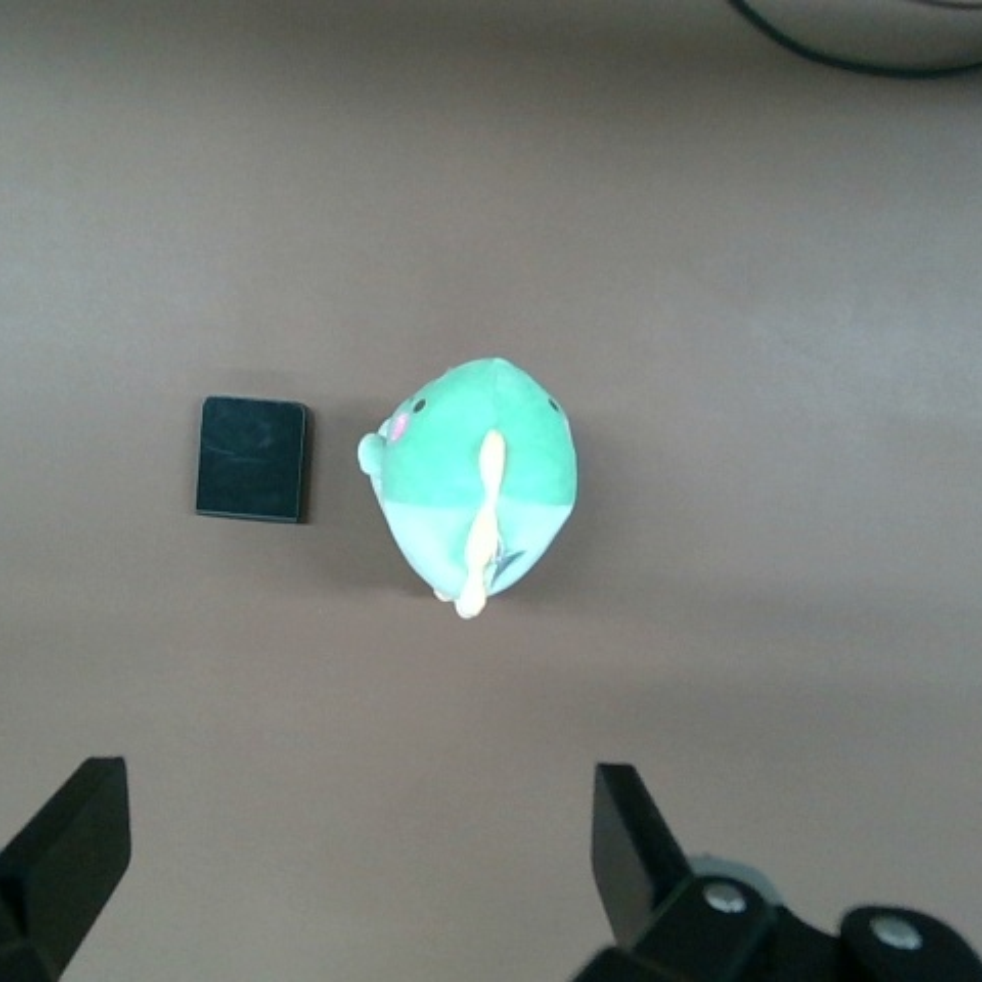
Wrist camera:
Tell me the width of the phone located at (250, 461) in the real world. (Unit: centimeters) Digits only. 7.7
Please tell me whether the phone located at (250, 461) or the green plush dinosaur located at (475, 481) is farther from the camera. phone
